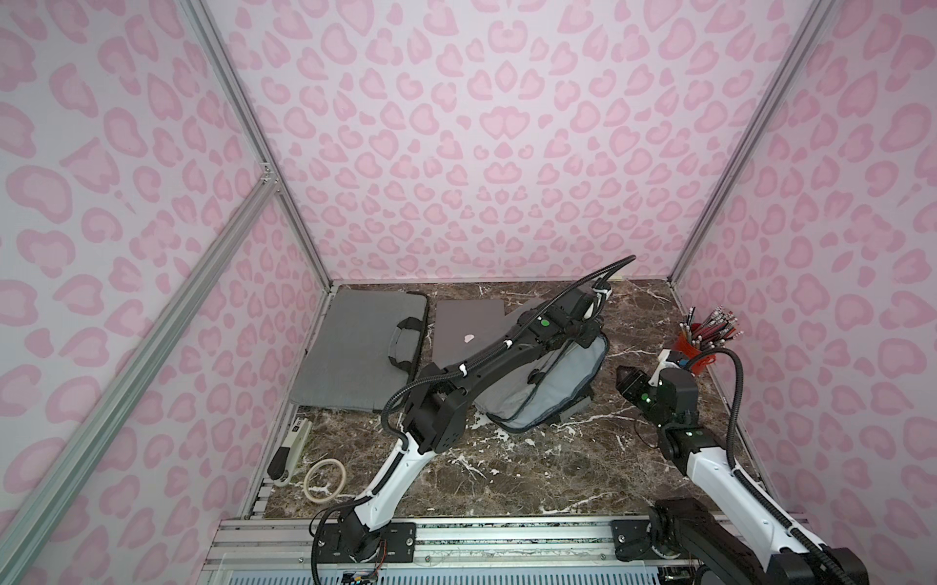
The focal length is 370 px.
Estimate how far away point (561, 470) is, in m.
0.846
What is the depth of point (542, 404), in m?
0.906
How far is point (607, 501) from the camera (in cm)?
80.4
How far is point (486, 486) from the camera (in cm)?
82.5
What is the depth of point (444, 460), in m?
0.863
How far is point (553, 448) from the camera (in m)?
0.877
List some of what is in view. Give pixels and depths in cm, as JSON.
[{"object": "pens bundle in cup", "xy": [708, 333], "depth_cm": 92.2}]
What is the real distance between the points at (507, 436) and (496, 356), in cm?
37.7
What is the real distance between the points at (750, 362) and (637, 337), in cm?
27.7
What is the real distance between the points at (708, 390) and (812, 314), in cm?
30.2
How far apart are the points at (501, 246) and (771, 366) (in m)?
0.779
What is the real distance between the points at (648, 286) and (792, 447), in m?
0.573
